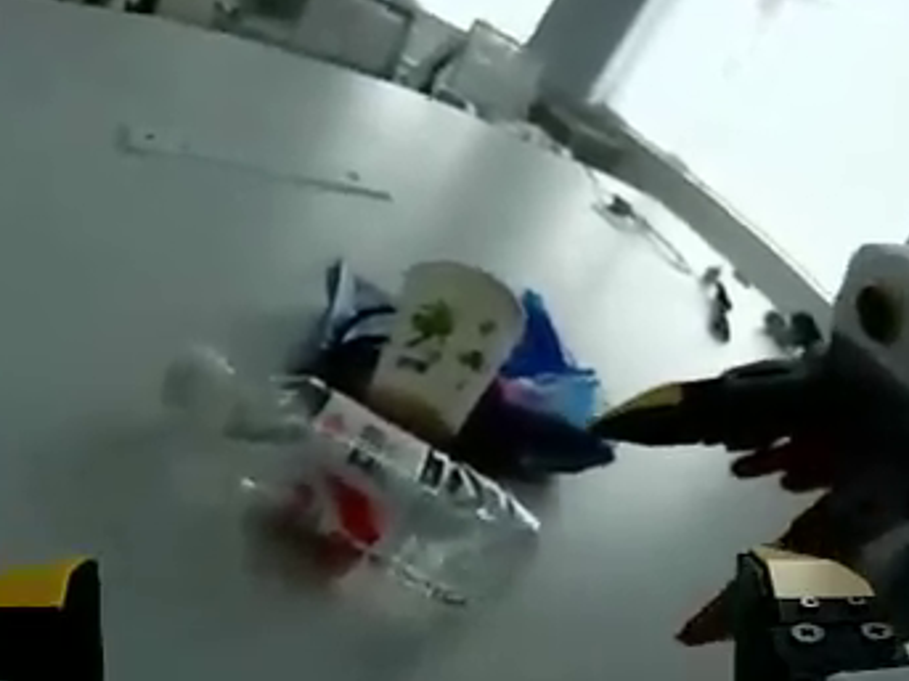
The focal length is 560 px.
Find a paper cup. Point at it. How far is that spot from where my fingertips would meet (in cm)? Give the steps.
Where the fingertips would meet: pixel (393, 545), depth ~ 12.4 cm
Paper cup: pixel (457, 329), depth ~ 28.8 cm
Ahead = object depth - fingertip depth = 28.8 - 12.4 = 16.4 cm
Right of the fingertips ~ 3.0 cm
Down from the fingertips ~ -5.0 cm
Distance = sqrt(ahead**2 + right**2 + down**2) = sqrt(16.4**2 + 3.0**2 + (-5.0)**2) = 17.4 cm
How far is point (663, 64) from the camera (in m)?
2.399
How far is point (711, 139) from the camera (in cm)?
223.5
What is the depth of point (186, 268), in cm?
34.5
